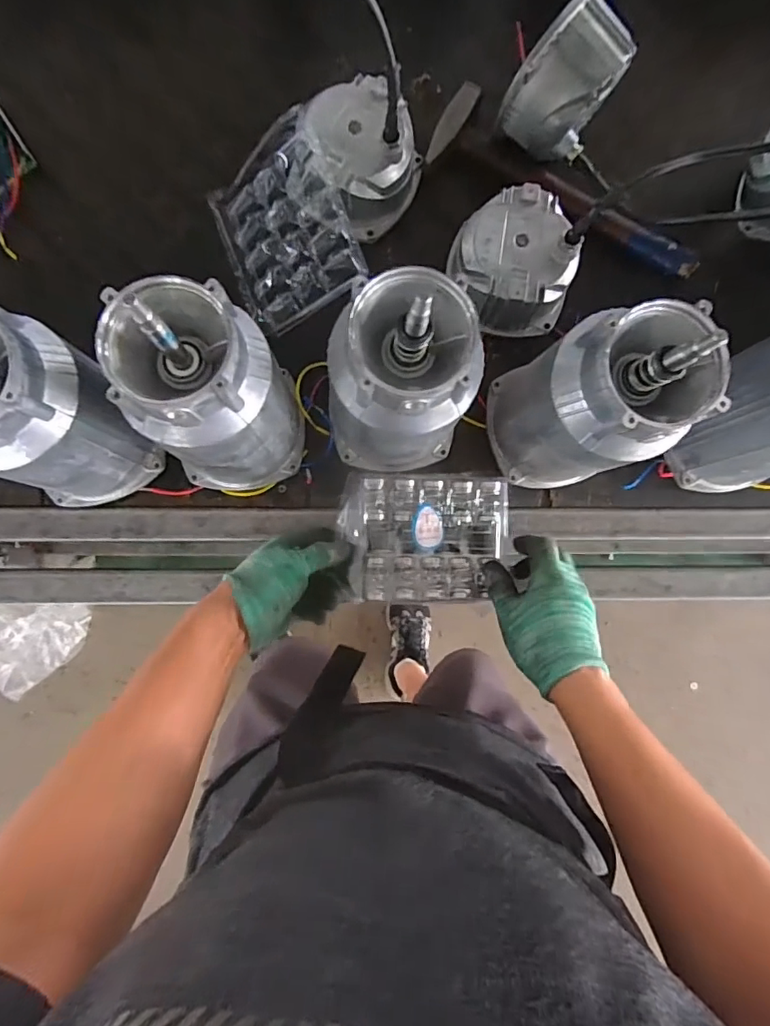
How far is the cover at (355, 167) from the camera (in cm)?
53.8
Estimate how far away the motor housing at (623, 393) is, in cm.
45.6
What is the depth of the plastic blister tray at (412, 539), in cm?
52.2
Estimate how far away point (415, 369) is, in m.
0.374
